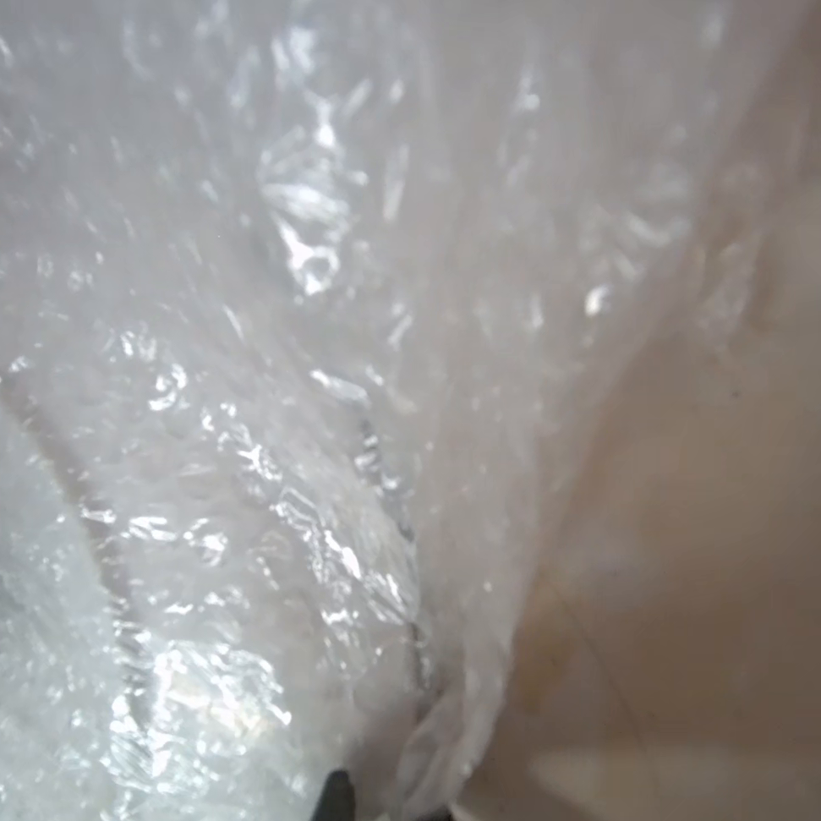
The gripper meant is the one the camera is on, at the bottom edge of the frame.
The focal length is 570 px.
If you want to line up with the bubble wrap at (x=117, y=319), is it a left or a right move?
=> left
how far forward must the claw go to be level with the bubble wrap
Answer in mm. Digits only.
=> 35
